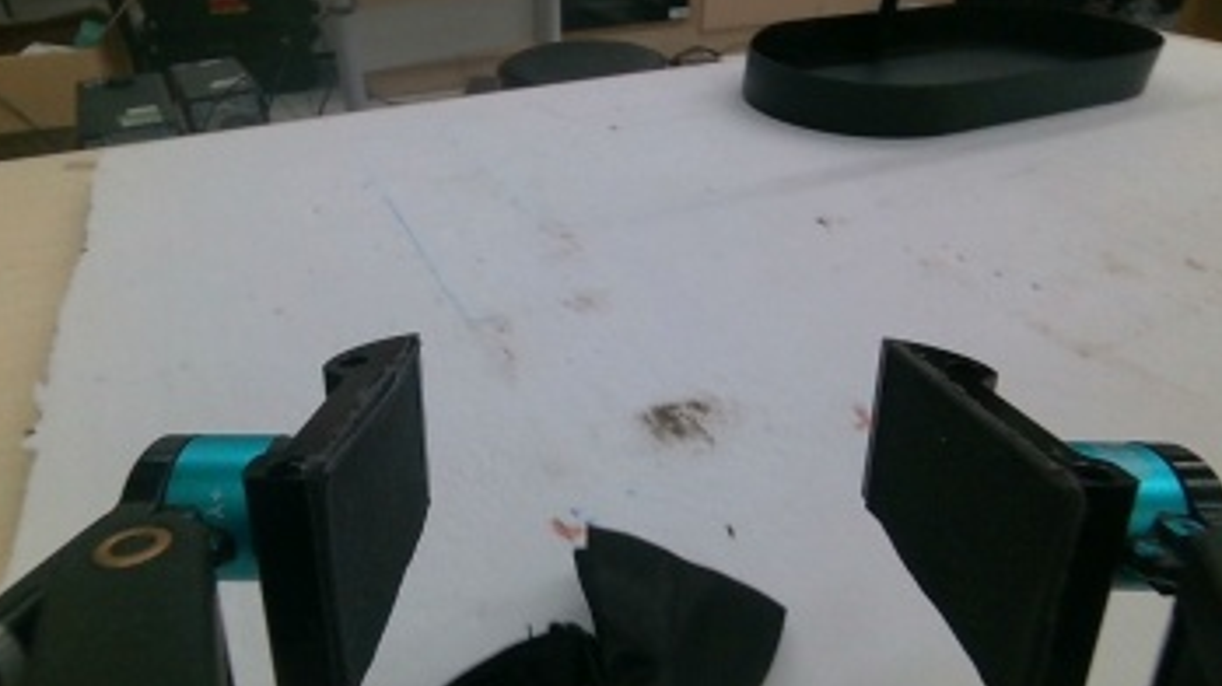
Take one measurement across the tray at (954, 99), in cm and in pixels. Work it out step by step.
Actual span ≈ 25.9 cm
Opposite edges: (743, 81), (1155, 58)
Apparent span = √((1155 − 743)² + (81 − 58)²) = 413 px
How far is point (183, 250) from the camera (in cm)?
32.5
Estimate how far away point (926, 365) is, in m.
0.093
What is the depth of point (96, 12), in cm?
226.6
